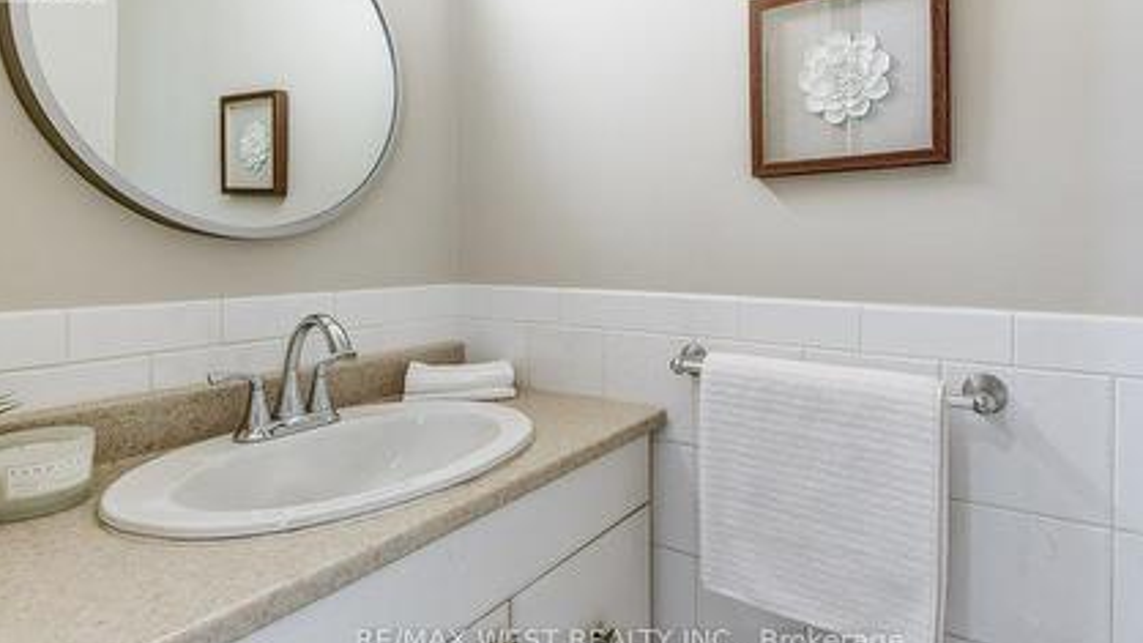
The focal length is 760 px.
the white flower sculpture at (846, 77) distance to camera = 102.7 cm
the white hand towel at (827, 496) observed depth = 98.1 cm
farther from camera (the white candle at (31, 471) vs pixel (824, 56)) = pixel (824, 56)
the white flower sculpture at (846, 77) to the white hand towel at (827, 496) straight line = 55.1 cm
